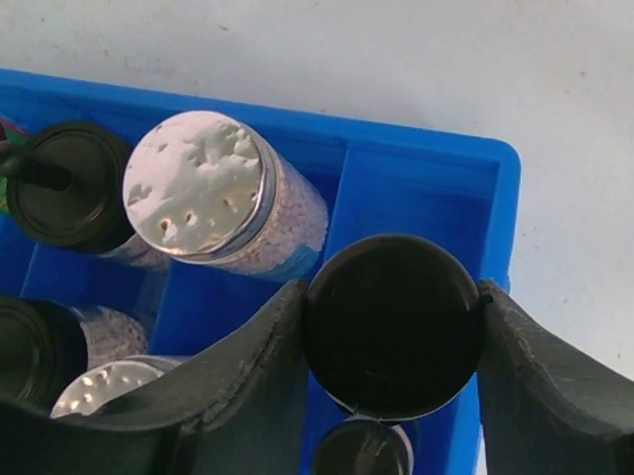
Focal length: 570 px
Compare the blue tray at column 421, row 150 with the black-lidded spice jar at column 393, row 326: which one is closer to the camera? black-lidded spice jar
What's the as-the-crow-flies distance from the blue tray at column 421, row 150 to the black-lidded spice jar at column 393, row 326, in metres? 0.173
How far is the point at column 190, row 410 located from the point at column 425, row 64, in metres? 0.342
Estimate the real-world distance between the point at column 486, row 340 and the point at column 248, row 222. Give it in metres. 0.118
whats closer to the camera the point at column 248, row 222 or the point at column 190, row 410 point at column 190, row 410
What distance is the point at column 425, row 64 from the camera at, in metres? 0.375
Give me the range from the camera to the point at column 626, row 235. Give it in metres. 0.322
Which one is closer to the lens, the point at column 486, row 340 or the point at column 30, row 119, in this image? point at column 486, row 340
